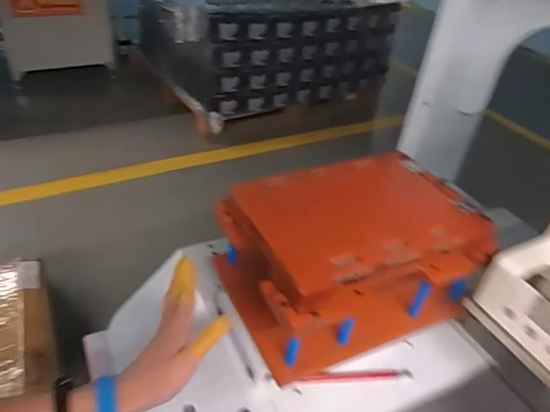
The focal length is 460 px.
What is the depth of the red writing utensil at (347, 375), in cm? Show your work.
Endpoints: (298, 379), (411, 373)
Physical span ≈ 13.0 cm
Span in pixels = sqrt((411 - 298)^2 + (379 - 373)^2) = 113 px
Distance from the camera = focal length * physical span / span in pixels = 460 * 13.0 / 113 = 52.9 cm
